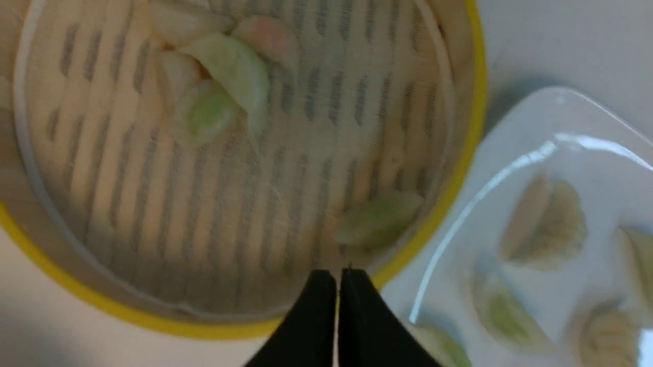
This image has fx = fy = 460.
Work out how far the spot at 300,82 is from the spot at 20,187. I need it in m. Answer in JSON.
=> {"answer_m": 0.157}
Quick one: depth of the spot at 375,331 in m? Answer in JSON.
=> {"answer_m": 0.084}
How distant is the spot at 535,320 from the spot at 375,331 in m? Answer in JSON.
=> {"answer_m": 0.225}
